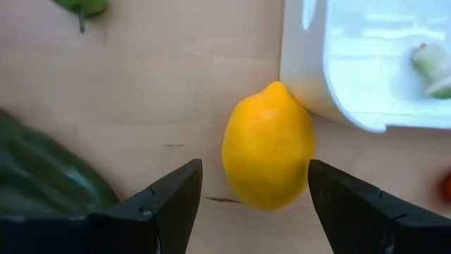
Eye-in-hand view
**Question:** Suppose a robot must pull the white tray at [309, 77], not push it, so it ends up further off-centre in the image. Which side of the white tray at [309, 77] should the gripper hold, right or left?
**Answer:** right

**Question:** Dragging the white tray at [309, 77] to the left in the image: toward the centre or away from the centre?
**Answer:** toward the centre

